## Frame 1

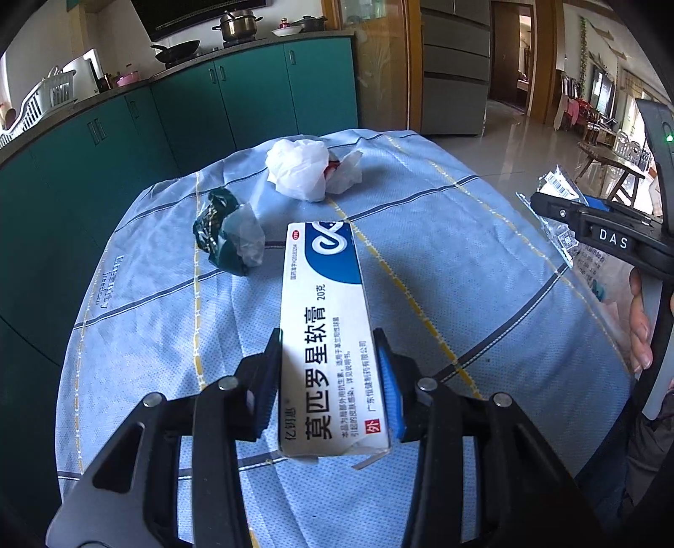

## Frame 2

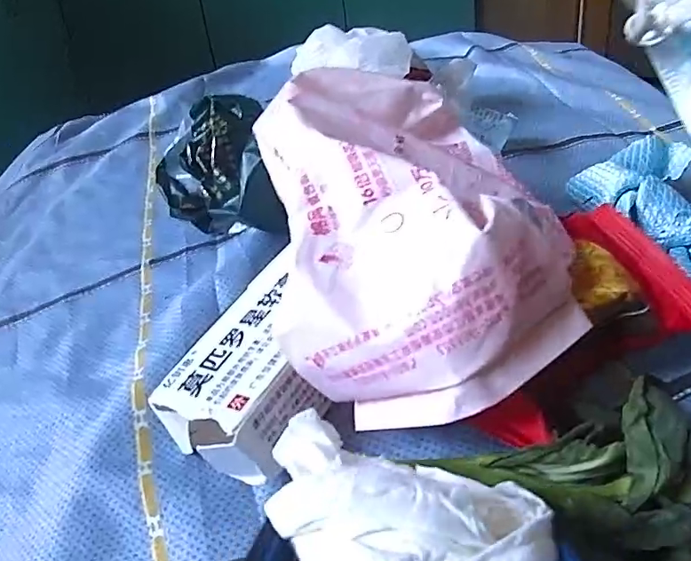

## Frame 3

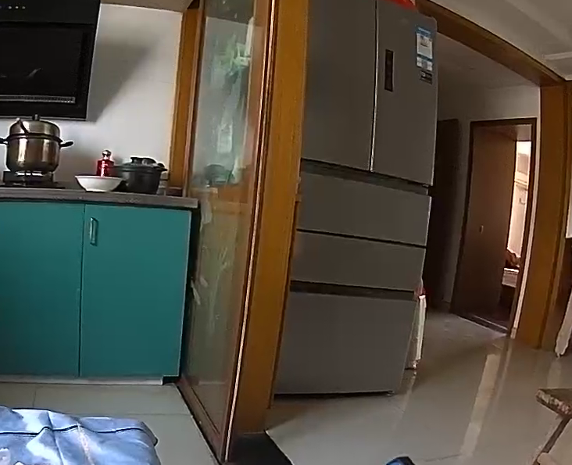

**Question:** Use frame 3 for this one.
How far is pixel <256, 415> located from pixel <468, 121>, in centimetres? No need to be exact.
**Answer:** Around 432 centimetres.

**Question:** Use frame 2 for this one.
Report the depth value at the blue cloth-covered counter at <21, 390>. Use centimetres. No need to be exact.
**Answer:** Around 20 centimetres.

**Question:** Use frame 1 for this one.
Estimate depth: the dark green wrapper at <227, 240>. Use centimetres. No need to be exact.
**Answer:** Around 18 centimetres.

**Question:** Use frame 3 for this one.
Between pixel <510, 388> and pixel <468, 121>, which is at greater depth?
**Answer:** Pixel <468, 121>.

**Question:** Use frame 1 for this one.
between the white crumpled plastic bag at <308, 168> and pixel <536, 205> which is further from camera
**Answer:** The white crumpled plastic bag at <308, 168>.

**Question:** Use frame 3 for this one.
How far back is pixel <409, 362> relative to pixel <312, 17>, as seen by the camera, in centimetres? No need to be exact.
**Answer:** Around 77 centimetres.

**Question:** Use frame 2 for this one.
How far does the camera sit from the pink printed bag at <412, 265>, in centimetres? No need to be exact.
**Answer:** Around 13 centimetres.

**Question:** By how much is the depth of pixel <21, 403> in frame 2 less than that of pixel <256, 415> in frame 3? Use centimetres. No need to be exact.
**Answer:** 138 centimetres.

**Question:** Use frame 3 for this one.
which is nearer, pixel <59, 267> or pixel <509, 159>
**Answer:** Pixel <59, 267>.

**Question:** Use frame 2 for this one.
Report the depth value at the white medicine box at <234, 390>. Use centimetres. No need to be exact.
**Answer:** Around 15 centimetres.

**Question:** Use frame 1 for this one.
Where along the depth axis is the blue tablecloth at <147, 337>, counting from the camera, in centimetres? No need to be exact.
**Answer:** Around 18 centimetres.

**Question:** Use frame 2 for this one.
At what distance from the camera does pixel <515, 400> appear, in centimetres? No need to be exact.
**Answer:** Around 13 centimetres.

